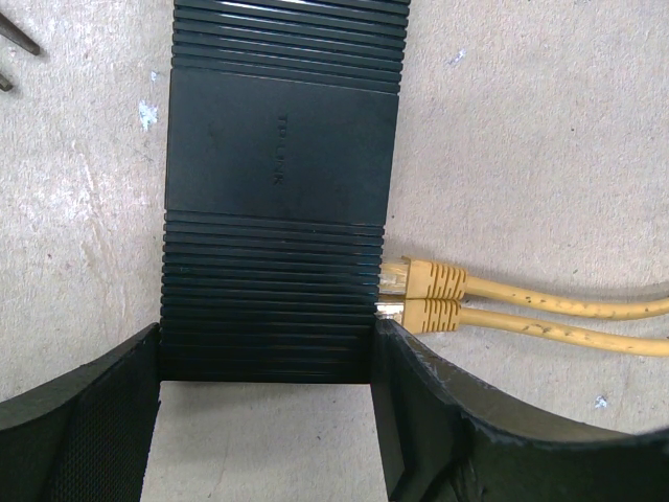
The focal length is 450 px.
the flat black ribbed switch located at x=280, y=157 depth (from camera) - 126 mm.
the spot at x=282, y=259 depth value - 131 mm.
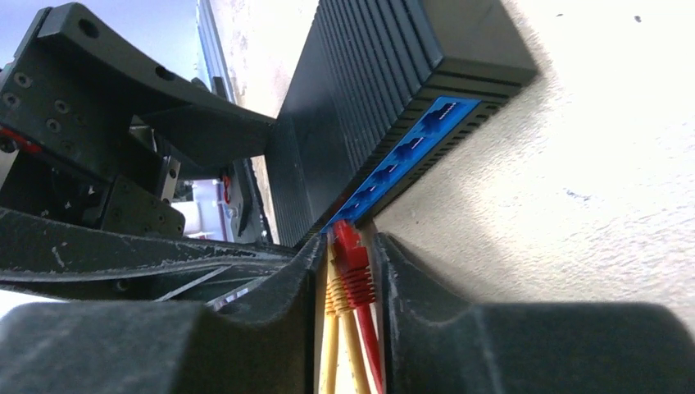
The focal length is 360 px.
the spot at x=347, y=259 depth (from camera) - 142 mm.
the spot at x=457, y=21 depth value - 79 mm.
